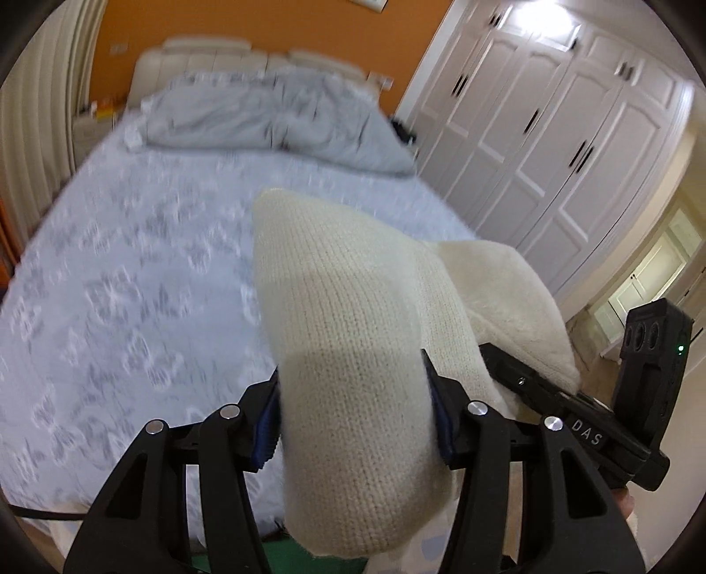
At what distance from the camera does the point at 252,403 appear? About 8.3 cm.
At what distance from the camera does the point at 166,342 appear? About 39.2 cm.
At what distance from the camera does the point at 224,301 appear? About 50.0 cm.
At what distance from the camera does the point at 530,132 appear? About 133.7 cm.
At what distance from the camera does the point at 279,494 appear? About 30.9 cm.
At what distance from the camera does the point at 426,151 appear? About 217.2 cm.
